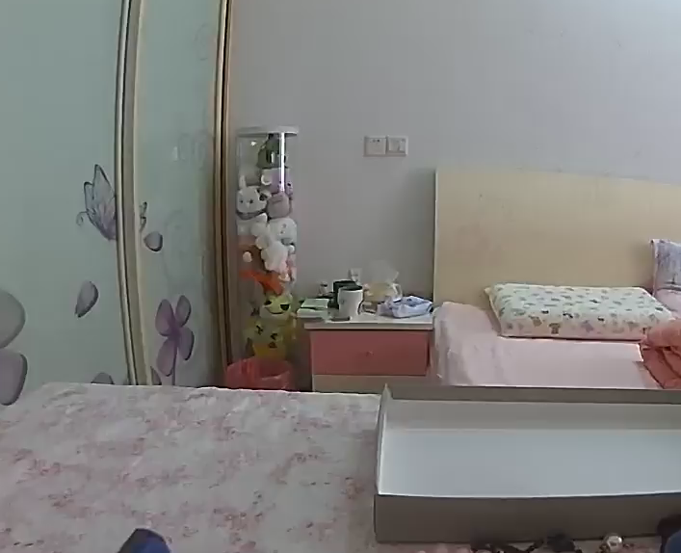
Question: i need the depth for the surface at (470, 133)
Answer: I'd estimate 236.0 cm.

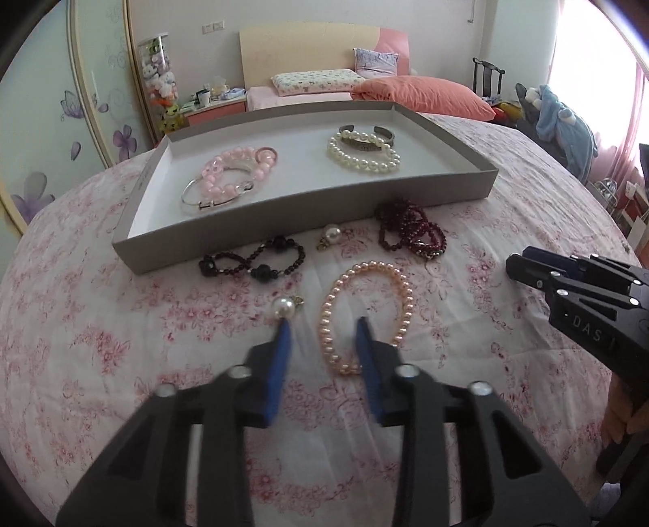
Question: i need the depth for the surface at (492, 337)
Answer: I'd estimate 12.2 cm.

